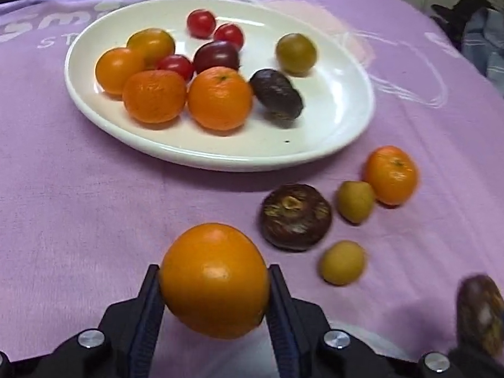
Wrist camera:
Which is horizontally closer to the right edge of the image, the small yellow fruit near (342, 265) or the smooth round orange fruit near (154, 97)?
the small yellow fruit
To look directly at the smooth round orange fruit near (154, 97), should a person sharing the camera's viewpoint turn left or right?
left
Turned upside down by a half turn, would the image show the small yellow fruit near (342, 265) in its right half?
no
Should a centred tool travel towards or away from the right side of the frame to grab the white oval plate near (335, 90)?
towards
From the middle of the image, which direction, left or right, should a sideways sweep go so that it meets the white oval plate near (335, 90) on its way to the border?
right
